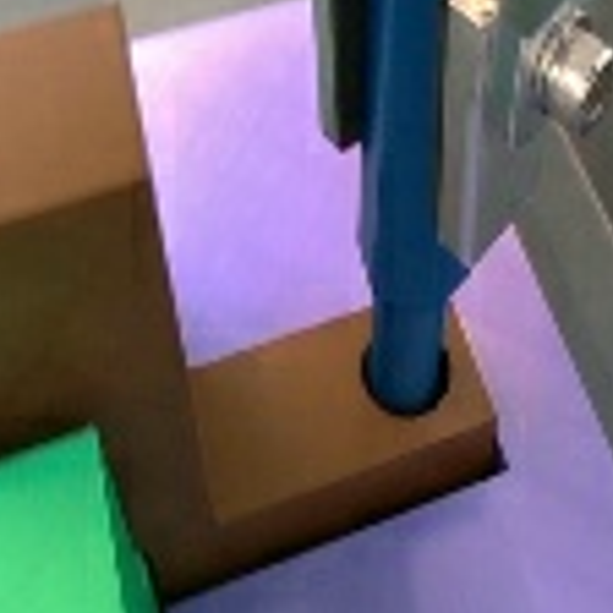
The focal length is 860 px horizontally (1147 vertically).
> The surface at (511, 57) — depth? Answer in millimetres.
111 mm
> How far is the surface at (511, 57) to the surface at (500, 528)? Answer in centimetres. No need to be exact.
9 cm
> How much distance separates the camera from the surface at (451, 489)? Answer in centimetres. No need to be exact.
19 cm
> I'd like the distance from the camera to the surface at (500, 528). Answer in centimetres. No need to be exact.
17 cm
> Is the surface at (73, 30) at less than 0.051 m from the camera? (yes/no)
no
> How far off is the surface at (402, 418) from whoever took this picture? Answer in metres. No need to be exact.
0.18 m
